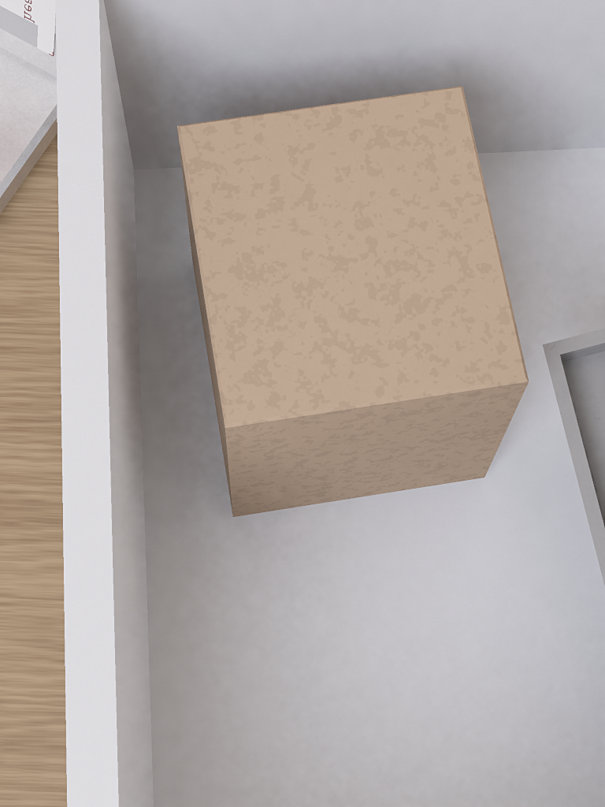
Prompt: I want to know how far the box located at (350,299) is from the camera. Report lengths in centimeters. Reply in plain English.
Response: About 42.4 cm from the camera.

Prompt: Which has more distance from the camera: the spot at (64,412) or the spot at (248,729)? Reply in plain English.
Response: I think the spot at (248,729).

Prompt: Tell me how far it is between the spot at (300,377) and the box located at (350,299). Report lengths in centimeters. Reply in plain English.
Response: approx 2.6 cm

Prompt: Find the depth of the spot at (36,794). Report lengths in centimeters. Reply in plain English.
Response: That's 47.5 cm.

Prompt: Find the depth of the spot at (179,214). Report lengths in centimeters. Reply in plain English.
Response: That's 53.3 cm.

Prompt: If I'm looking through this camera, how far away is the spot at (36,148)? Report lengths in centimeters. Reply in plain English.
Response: Close to 53.3 cm.

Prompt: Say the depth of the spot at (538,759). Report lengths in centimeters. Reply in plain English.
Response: Its depth is about 47.8 cm.

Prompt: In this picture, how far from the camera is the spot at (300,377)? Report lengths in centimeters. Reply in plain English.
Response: Its depth is about 41.7 cm.

